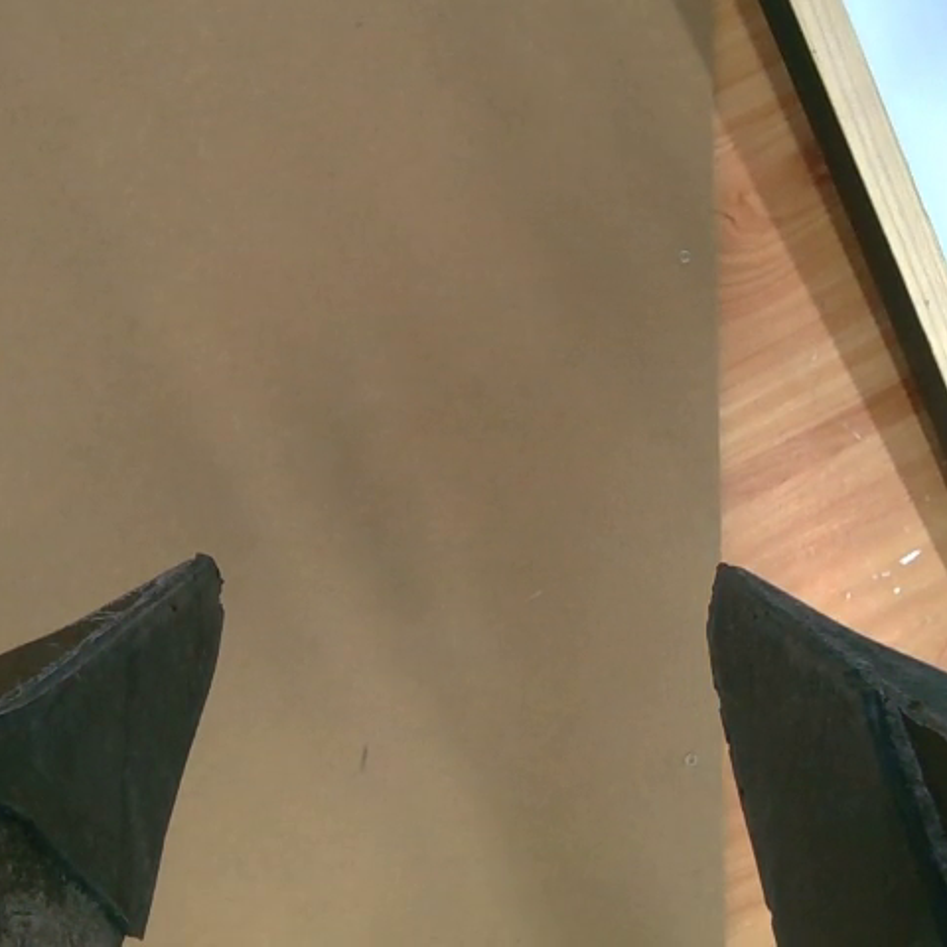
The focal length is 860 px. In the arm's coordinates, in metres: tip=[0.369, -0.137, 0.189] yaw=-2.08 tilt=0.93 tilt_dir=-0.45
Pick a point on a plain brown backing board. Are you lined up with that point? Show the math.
Plain brown backing board: at (322, 237)
Spot straight below the gripper: (494, 545)
Error right in the image ~ -0.068 m
Error up in the image ~ 0.117 m
Image right, in the arm's axes = (cos(yaw), sin(yaw)) = (cos(-2.08), sin(-2.08)) = (-0.487, -0.873)
Image up, in the arm's axes = (-sin(yaw), cos(yaw)) = (0.873, -0.487)
Move = error right * image right + error up * image up = -0.068 * (-0.487, -0.873) + 0.117 * (0.873, -0.487) = (0.135, 0.002) m
New position = tip + move = (0.369, -0.137) + (0.135, 0.002) = (0.504, -0.135) m
Length of the move = sqrt(0.135**2 + 0.002**2) = 0.135 m
Lined up (within 0.02 m)? 0.135 >= 0.02, so no
